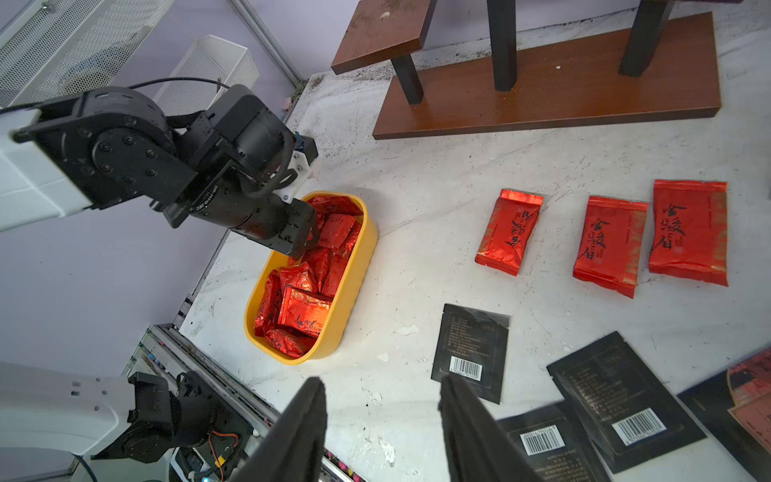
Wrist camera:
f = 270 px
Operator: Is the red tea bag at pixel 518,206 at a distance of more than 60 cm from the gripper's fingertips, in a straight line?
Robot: No.
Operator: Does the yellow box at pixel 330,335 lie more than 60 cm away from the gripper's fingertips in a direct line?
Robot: No.
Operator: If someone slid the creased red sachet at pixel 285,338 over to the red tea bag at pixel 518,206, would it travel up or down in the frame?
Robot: Up.
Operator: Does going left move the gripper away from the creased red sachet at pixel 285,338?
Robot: No.
